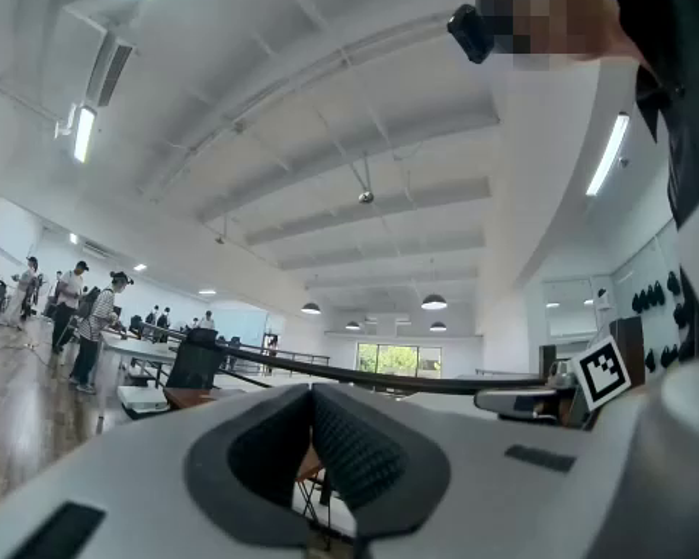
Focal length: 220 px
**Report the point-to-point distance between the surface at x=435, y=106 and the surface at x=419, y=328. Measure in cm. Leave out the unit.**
551

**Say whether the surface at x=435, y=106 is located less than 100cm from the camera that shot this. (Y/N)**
N.

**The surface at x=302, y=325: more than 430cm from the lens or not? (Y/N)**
Y.

